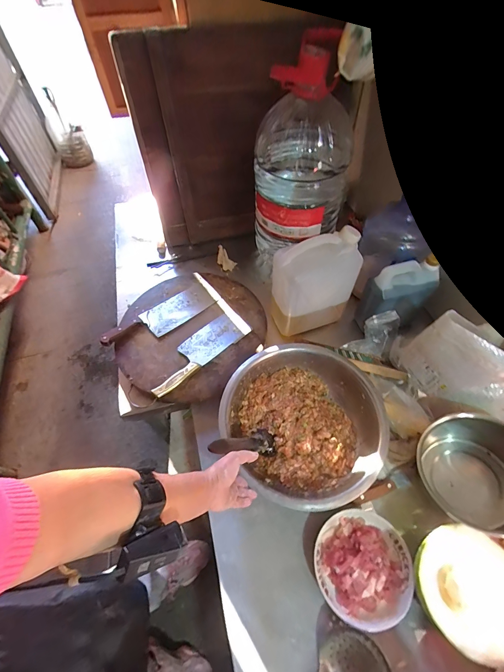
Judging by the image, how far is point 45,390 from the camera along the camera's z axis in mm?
1377

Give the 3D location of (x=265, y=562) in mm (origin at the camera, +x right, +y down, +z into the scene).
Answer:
(27, 446, 607)

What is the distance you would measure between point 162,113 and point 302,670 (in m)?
1.259

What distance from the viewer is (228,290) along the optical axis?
0.907 m

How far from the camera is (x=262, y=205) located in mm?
877

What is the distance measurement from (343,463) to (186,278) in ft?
2.148

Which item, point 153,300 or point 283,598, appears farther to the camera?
point 153,300

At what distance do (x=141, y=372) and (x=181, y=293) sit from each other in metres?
0.257

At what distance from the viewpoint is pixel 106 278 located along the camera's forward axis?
5.447 feet

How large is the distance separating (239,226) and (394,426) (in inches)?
31.57

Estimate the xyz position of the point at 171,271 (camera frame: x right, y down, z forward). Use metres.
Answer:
(-0.271, -0.220, 1.046)

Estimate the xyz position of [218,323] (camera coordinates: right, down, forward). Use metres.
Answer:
(-0.089, -0.035, 0.832)

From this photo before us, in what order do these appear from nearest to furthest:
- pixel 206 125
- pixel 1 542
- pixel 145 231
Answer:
pixel 1 542 → pixel 206 125 → pixel 145 231

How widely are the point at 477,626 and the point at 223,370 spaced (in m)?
0.625

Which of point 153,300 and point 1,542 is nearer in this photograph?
point 1,542

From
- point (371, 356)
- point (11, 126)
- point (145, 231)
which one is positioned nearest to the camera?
point (371, 356)

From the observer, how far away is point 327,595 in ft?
1.782

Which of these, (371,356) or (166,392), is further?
(371,356)

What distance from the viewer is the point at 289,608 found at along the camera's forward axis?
0.562 meters

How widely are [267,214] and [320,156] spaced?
0.203 metres

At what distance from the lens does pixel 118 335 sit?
0.798m

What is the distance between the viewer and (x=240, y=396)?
72.9cm

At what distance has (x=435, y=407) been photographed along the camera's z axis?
0.677m
